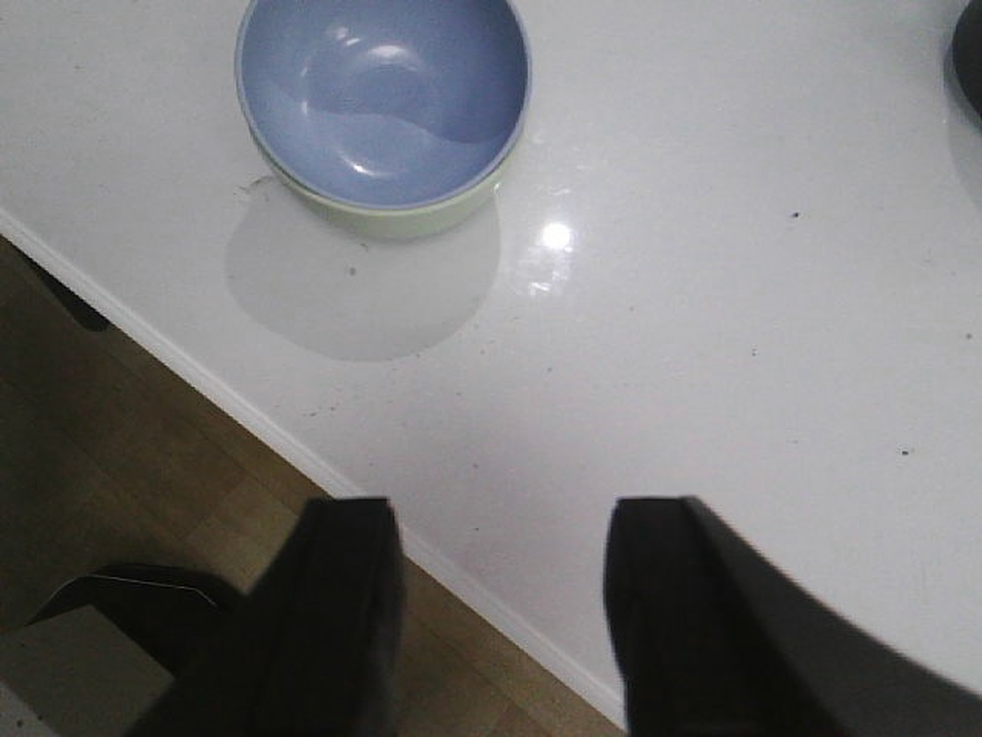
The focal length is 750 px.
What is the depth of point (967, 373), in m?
0.387
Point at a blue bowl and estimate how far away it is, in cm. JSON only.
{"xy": [384, 103], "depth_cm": 40.4}
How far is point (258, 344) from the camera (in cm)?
37.1
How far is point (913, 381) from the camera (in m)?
0.383
